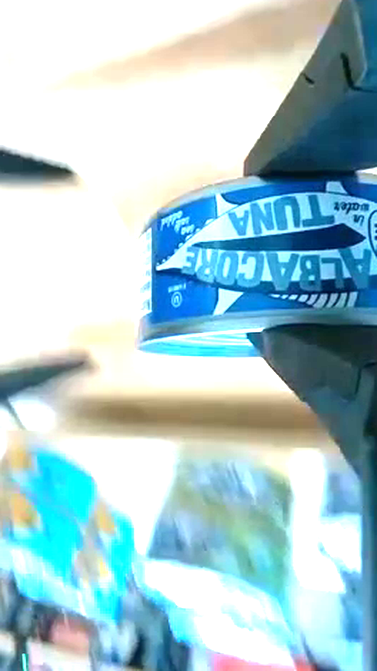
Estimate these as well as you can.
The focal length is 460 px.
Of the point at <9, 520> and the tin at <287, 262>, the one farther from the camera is the point at <9, 520>.
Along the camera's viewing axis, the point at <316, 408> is seven centimetres out.
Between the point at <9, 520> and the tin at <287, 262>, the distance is twenty-nine centimetres.
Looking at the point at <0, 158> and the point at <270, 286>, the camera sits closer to the point at <270, 286>.
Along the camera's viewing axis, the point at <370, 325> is nine centimetres out.
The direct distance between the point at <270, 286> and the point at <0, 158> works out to eight centimetres.
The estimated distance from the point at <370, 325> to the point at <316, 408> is three centimetres.
